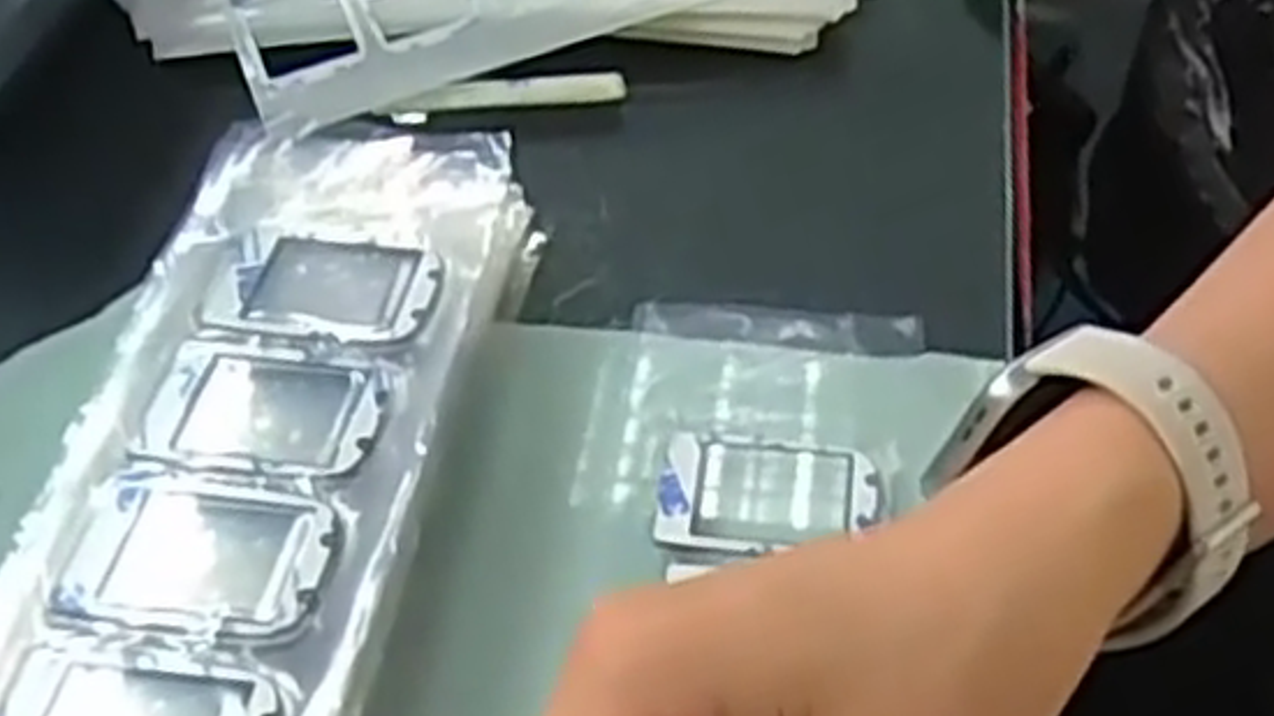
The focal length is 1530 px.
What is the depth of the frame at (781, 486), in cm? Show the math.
Edges: (657, 491), (882, 499)
Physical size ≈ 5.4 cm
Apparent size = √((882 − 657)² + (499 − 491)²) = 225 px
Depth = focal length × physical size ÷ apparent size = 1530 × 5.4 ÷ 225 = 36.7 cm
